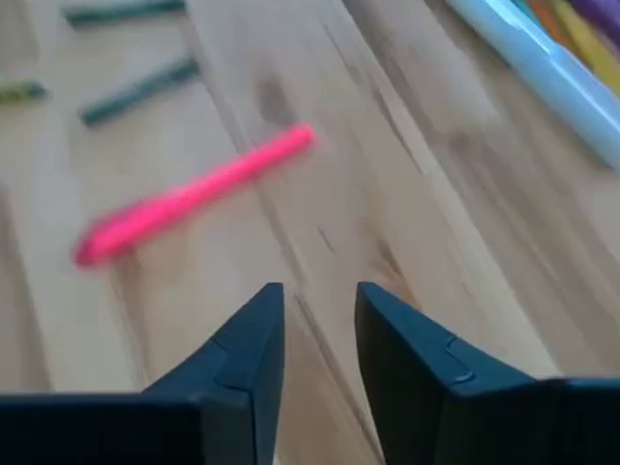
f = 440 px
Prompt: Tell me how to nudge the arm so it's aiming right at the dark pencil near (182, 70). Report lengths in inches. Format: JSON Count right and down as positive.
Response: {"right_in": -2.6, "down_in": -2.0}

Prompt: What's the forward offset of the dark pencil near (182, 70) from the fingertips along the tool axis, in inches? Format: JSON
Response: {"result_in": 6.8}

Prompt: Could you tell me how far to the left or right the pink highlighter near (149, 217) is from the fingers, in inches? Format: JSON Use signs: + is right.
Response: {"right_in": -3.0}

